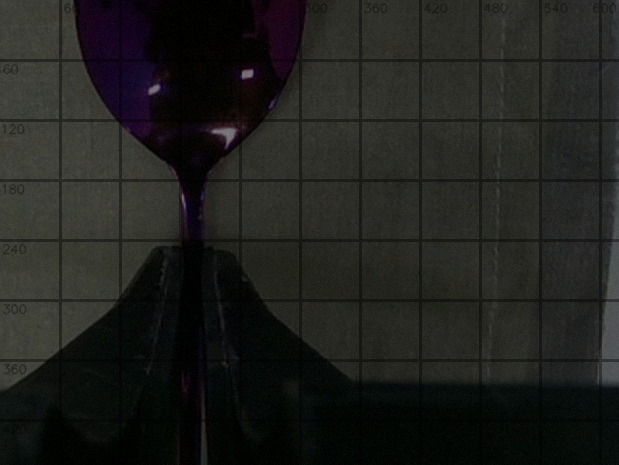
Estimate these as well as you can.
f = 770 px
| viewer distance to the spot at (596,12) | 14.0 cm |
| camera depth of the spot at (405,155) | 14.9 cm |
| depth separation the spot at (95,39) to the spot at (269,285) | 3.7 cm |
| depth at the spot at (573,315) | 15.9 cm |
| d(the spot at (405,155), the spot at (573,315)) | 4.6 cm |
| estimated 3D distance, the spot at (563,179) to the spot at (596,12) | 3.1 cm |
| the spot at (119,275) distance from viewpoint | 15.9 cm |
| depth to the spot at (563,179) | 15.1 cm |
